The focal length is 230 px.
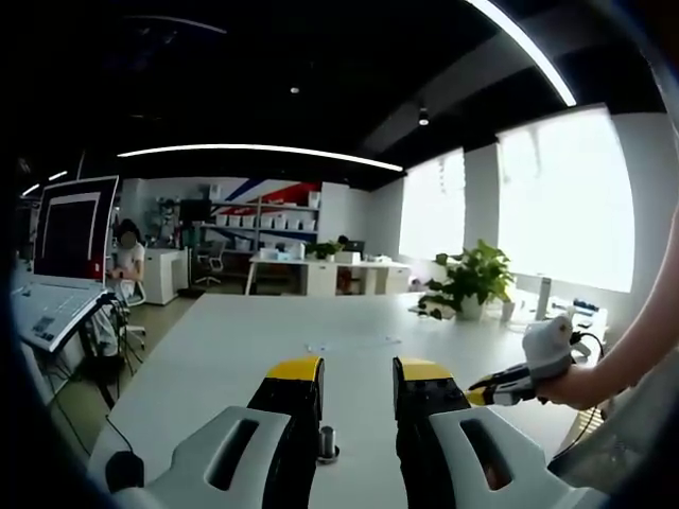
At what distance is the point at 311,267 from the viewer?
290.4cm

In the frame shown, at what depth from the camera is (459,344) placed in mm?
614

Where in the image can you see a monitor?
(72, 228)

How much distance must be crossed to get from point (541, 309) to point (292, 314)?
1.143 meters

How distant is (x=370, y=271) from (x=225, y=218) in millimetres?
3243

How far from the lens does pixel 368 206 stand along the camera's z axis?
5.428 metres

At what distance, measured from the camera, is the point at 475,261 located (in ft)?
2.840

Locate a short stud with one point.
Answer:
(327, 443)

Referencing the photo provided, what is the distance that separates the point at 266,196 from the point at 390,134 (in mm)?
2935

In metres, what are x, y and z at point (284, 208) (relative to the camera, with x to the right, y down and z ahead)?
(-1.472, -1.078, 4.626)

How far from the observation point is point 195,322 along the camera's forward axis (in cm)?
58.9

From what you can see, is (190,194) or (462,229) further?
(190,194)

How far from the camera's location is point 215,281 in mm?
3743

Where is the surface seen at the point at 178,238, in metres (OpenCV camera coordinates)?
(-3.526, -0.403, 3.515)

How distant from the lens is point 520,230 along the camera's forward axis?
86.84 inches

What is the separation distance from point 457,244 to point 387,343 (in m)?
2.973

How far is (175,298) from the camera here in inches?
102.59

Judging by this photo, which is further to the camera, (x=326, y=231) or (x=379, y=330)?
(x=326, y=231)

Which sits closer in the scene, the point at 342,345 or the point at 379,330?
the point at 342,345
